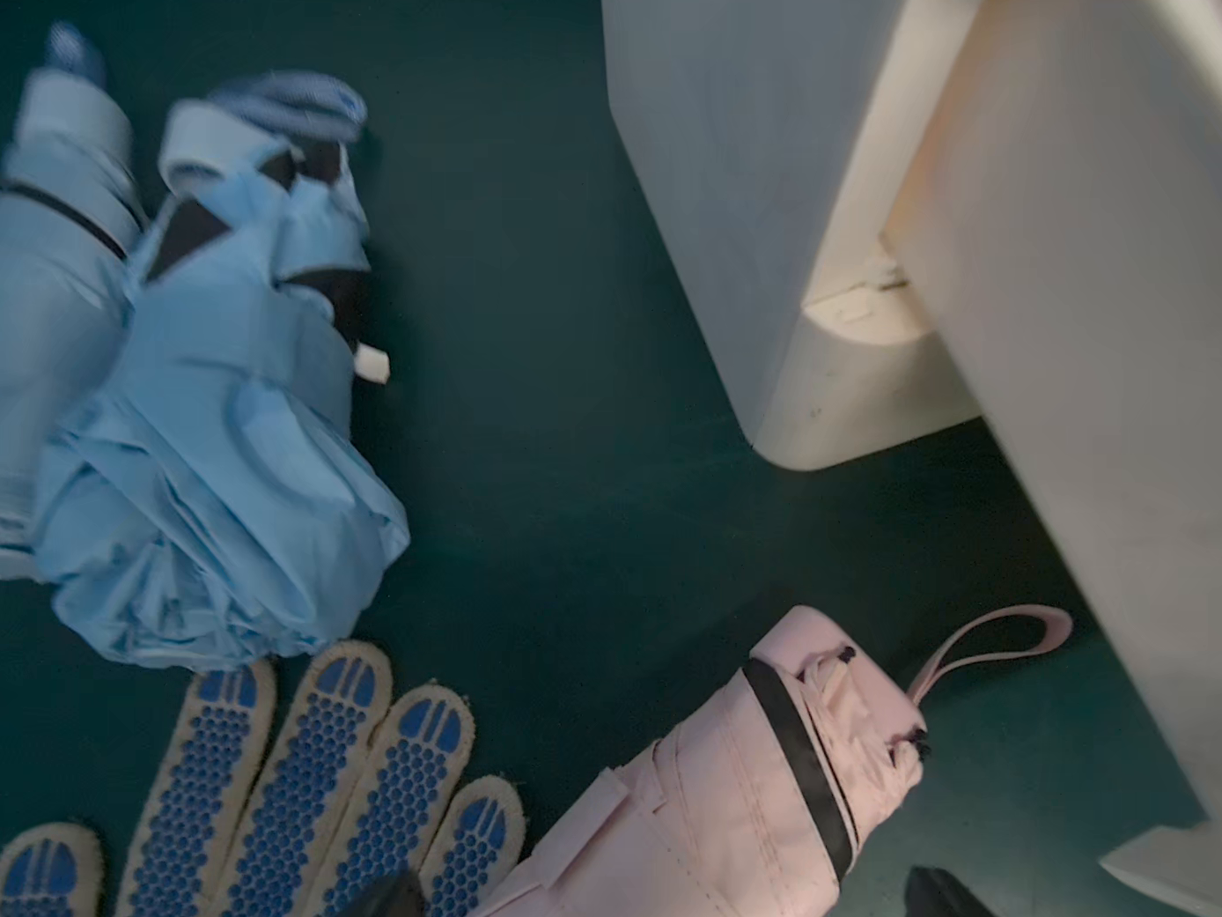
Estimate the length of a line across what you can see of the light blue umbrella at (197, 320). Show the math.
Physical size ≈ 18.0 cm
Opposite edges: (175, 107), (234, 664)
Size in pixels = √((234 − 175)² + (664 − 107)²) = 560 px
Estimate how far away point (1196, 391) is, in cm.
7.7
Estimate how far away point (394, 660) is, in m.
0.196
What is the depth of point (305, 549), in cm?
15.7
